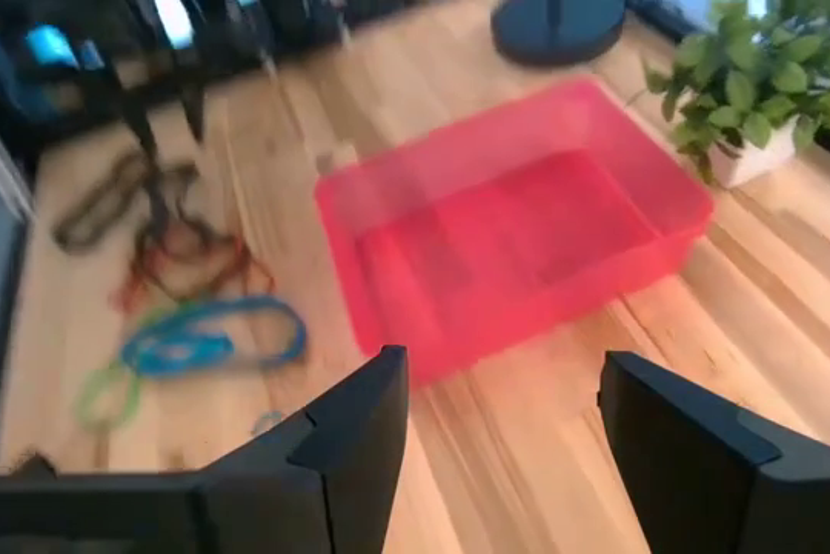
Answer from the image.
required lateral move for the potted plant: right
required lateral move for the pink bin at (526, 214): right
fingertip plane to the pink bin (m): 0.33
